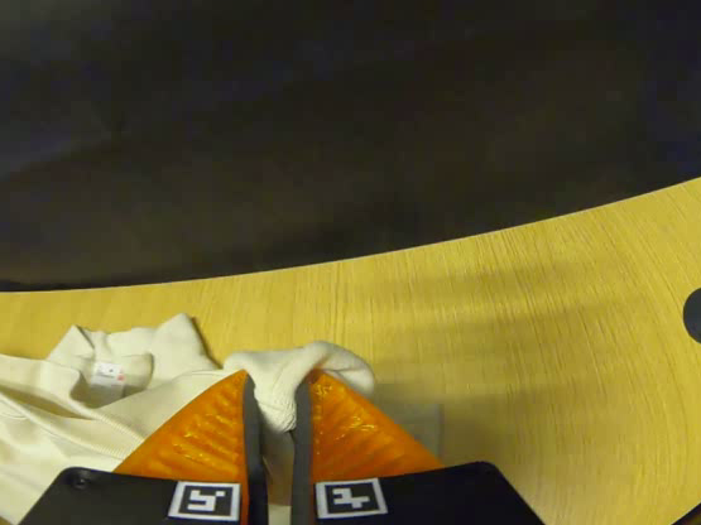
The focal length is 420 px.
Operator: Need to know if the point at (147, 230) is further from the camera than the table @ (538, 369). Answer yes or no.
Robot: yes
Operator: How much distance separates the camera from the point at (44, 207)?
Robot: 0.289 m
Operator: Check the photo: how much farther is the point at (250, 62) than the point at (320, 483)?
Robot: 0.124 m
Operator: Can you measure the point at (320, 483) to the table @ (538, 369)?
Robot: 0.212 m
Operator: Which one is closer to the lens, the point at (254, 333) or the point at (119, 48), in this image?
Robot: the point at (119, 48)
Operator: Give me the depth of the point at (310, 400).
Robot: 0.122 m
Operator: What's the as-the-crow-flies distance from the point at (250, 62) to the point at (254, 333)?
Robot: 0.227 m
